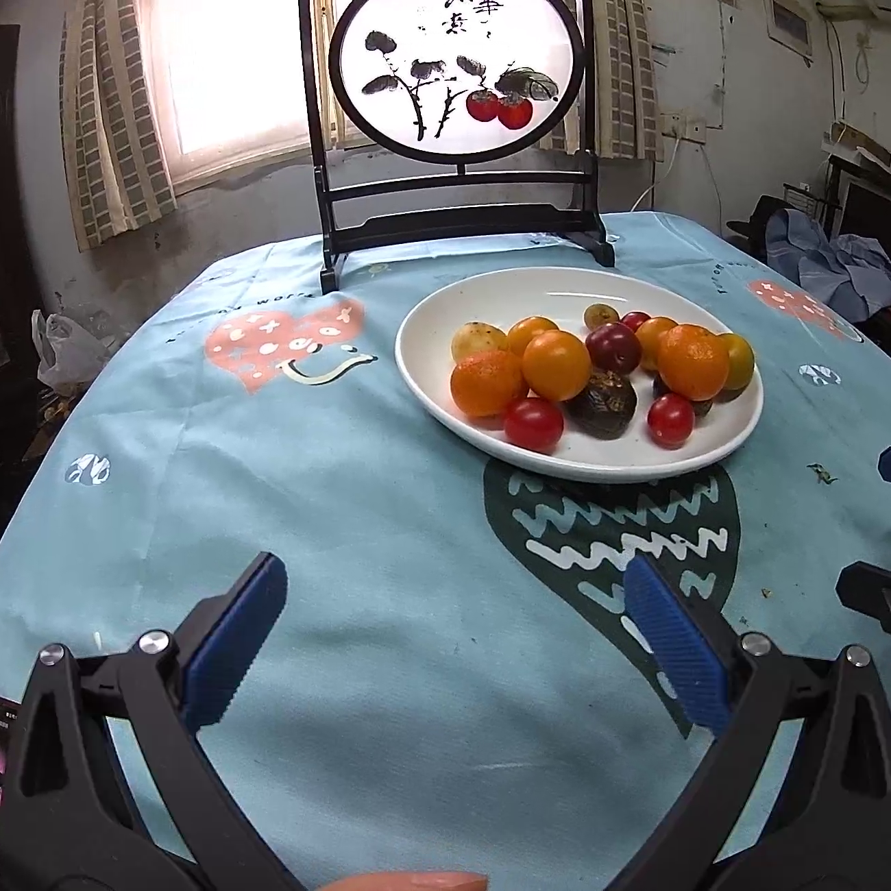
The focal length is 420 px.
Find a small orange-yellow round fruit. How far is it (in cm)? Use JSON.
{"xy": [486, 382], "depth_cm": 22.5}
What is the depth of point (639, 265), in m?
0.461
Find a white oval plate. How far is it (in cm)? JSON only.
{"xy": [501, 298], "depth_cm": 35.5}
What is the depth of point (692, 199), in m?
1.034
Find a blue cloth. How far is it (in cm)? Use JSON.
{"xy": [452, 697], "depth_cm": 14.0}
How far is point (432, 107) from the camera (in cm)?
39.5
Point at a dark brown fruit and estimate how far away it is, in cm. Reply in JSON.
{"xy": [604, 406], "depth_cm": 22.4}
